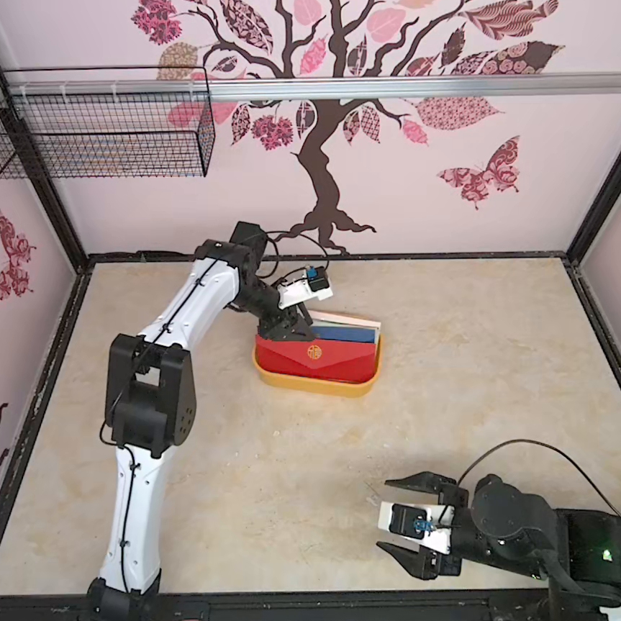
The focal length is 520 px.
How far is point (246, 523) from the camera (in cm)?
85.5
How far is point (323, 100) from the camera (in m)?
1.001
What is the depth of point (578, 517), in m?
0.551
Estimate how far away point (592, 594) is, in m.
0.510
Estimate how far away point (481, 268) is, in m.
1.209
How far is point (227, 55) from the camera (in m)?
0.936
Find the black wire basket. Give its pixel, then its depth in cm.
(17, 141), 100.1 cm
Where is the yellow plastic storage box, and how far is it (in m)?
(280, 380), 0.964 m
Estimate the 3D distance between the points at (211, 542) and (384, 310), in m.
0.576
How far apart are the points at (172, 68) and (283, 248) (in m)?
0.464
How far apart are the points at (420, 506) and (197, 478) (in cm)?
45.9
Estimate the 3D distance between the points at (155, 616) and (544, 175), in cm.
108.3
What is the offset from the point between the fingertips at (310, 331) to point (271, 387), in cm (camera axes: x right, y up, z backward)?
-7.4, -11.0, -4.9
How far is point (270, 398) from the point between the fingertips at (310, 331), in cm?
15.9
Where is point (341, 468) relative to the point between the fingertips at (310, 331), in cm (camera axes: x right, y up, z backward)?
5.4, -23.8, 3.5
